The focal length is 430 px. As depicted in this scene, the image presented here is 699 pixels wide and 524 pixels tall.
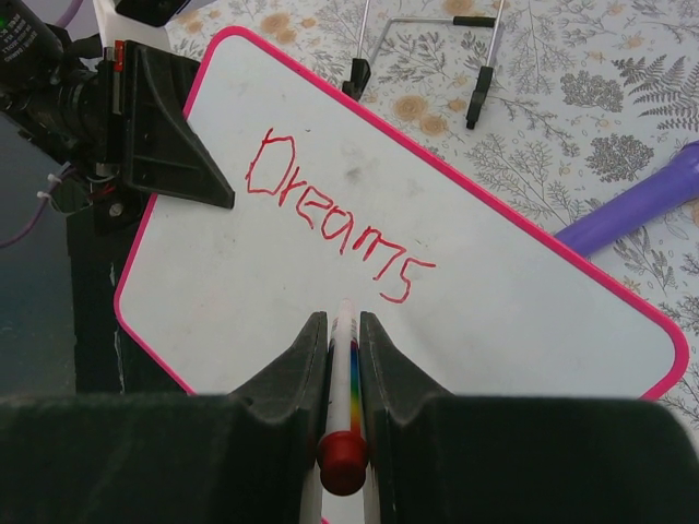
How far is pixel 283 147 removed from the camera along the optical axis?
0.287 metres

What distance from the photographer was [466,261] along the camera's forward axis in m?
0.251

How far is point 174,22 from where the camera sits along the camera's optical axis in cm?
69.3

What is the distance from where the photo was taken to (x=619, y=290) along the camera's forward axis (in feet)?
0.726

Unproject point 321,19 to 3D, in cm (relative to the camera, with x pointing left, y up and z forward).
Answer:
(4.1, 35.8, 61.4)

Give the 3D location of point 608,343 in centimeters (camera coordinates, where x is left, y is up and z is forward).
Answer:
(-13.9, -4.1, 22.8)

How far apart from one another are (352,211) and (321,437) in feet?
0.648

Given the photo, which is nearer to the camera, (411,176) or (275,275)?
(411,176)

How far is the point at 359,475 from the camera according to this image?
82 millimetres

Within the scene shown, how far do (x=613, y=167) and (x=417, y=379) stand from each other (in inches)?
17.19

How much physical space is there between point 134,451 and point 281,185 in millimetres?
272

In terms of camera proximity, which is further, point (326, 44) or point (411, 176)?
point (326, 44)

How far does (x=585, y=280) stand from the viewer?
22.7 cm

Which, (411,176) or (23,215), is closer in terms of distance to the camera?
(411,176)

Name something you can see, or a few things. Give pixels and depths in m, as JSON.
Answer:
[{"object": "whiteboard", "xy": [524, 317], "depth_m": 0.242}, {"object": "white marker", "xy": [344, 360], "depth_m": 0.118}]

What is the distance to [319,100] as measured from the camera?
27.2cm

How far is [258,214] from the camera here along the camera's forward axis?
30.4 centimetres

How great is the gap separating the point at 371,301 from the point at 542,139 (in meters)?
0.306
